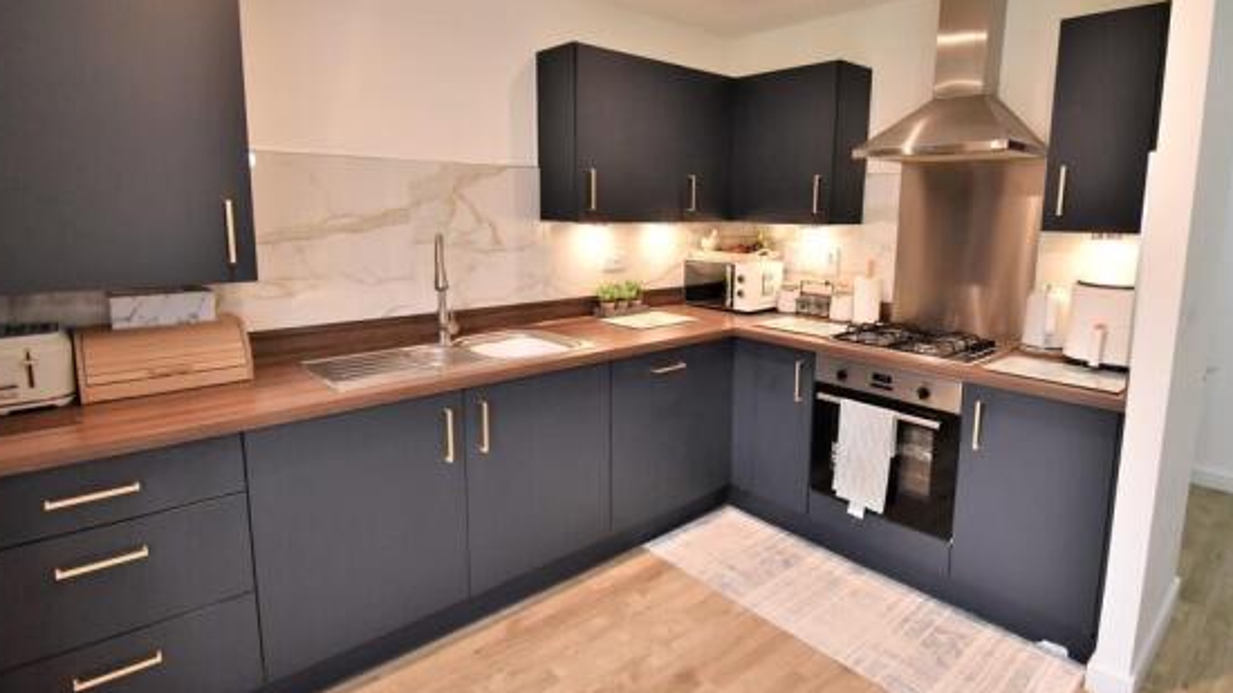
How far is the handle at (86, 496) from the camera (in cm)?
135.9
